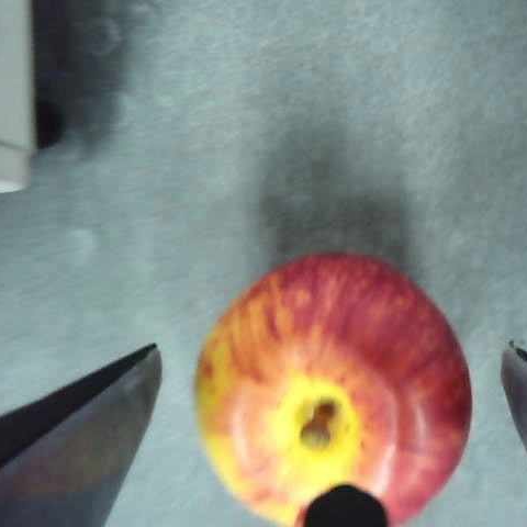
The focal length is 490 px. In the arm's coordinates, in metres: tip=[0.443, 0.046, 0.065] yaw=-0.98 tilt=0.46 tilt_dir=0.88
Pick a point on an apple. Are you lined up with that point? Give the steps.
Apple: at (335, 384)
Where the gripper would land: (337, 357)
Error right in the picture ≈ 0.002 m
Error up in the picture ≈ -0.004 m
Picture right, in the arm's axes = (cos(yaw), sin(yaw)) = (cos(-0.98), sin(-0.98)) = (0.557, -0.830)
Picture up, in the arm's axes = (-sin(yaw), cos(yaw)) = (0.830, 0.557)
Move = error right · picture right + error up · picture up = 0.002 · (0.557, -0.830) + (-0.004) · (0.830, 0.557) = (-0.002, -0.004) m
New position = tip + move = (0.443, 0.046) + (-0.002, -0.004) = (0.441, 0.042) m
Distance to move = √((-0.002)² + (-0.004)²) = 0.004 m
Lined up (within 0.02 m)? 0.004 < 0.02, so yes
